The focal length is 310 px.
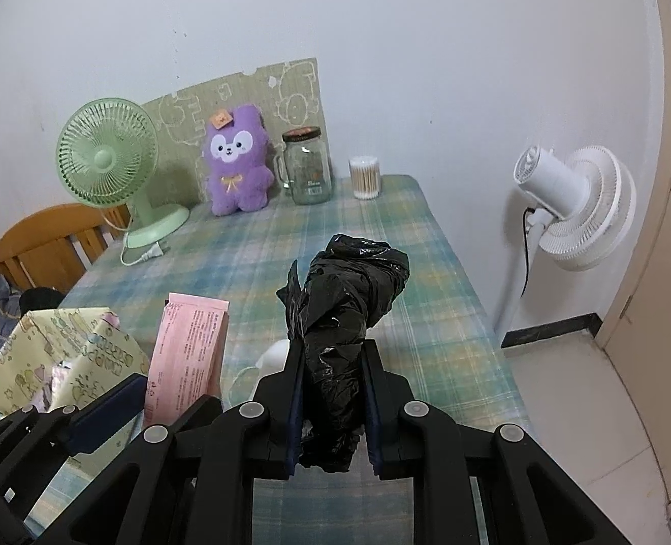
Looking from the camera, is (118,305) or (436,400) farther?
(118,305)

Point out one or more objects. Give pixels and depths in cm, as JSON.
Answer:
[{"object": "crumpled black plastic bag", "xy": [341, 297], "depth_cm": 11.0}, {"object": "white floor fan", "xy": [574, 204], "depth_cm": 48.7}]

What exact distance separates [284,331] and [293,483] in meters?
0.168

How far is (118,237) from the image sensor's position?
2.096 ft

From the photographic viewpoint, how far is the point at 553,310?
0.956 m

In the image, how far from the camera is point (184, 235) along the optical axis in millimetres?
573

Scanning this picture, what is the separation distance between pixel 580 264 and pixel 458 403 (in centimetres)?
48.0

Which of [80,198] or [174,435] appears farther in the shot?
[80,198]

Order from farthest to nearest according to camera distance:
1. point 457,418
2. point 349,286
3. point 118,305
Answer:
point 118,305 > point 457,418 > point 349,286

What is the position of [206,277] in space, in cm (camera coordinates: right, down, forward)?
(-19.3, 0.7, 44.3)

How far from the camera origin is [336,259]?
144 mm

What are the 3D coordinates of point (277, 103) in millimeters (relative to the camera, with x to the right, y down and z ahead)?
(-120, -354, 580)

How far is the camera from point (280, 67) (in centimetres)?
53.4

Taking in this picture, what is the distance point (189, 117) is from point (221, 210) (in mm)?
239

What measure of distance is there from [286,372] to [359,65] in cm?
63.3

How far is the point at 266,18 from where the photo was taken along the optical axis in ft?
1.523

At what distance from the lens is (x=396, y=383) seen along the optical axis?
94 mm

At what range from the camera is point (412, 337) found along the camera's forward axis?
30.4 cm
